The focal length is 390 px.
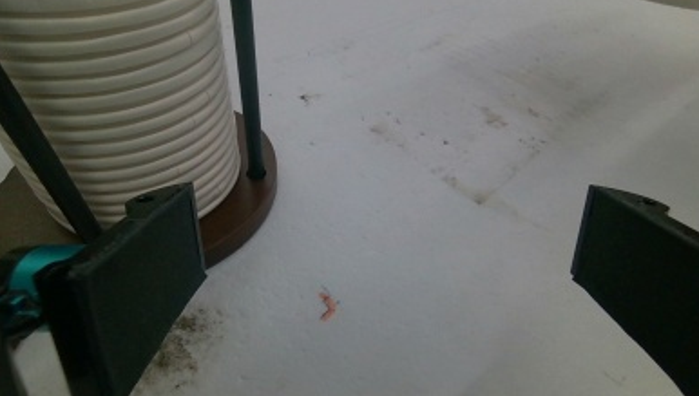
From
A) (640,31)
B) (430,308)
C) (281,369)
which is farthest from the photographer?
(640,31)

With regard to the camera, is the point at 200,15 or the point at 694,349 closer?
the point at 694,349

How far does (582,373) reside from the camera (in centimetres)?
13.2

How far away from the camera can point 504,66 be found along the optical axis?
0.290m

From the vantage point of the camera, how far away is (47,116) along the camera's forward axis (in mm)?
102

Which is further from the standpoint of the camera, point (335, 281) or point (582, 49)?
point (582, 49)

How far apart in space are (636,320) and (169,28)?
4.88 inches

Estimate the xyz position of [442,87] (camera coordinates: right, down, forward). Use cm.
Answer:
(6.2, -7.3, 25.8)

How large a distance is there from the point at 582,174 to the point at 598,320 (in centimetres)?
9.0

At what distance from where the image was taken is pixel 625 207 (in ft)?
0.225

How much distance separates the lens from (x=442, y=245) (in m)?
0.165

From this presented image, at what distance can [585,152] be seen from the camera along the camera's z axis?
0.730ft

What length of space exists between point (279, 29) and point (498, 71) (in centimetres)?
16.6

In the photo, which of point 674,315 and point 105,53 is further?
point 105,53

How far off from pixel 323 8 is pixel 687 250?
332 millimetres

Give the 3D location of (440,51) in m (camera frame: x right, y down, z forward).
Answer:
(0.070, -0.112, 0.298)

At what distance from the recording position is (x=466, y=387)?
0.410 feet

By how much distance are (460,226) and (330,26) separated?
0.213m

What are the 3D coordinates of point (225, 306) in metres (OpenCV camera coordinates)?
(-0.043, 0.037, 0.135)

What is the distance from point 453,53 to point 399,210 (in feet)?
0.581

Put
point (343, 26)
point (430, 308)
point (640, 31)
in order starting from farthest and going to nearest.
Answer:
point (640, 31) → point (343, 26) → point (430, 308)

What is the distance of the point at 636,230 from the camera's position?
66mm

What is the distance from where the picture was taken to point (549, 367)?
0.132 meters
